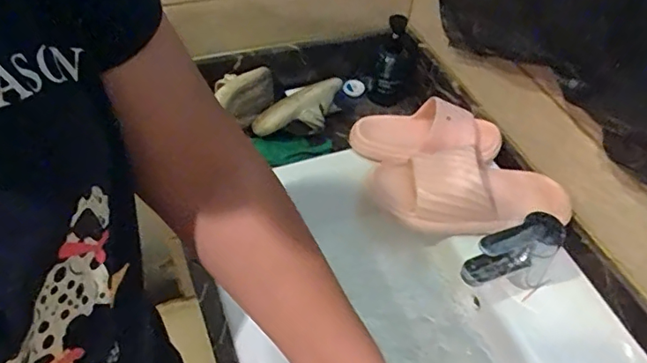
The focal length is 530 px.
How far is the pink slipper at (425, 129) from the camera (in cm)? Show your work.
Edges: (349, 134), (501, 136)
Real size across the view ~ 22.0 cm
Apparent size = sqrt((501 - 349)**2 + (136 - 134)**2) = 152 px
Distance from the camera = focal length * real size / apparent size = 530 * 22.0 / 152 = 76.7 cm
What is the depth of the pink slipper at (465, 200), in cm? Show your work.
Edges: (376, 202), (554, 180)
Real size across the view ~ 23.7 cm
Apparent size = sqrt((554 - 376)**2 + (202 - 180)**2) = 179 px
Distance from the camera = focal length * real size / apparent size = 530 * 23.7 / 179 = 70.2 cm
